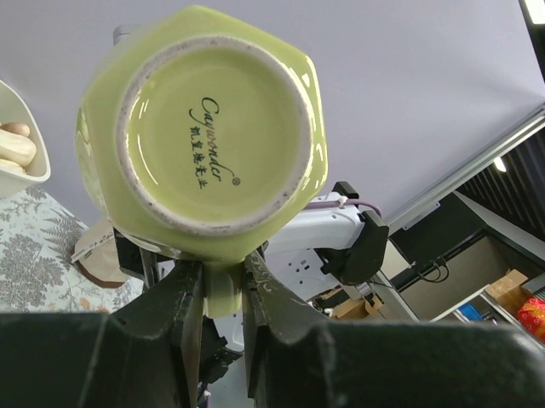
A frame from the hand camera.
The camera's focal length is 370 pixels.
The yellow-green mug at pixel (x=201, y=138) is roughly 6.6 cm across.
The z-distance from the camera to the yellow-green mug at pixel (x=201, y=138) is 9.6 cm.
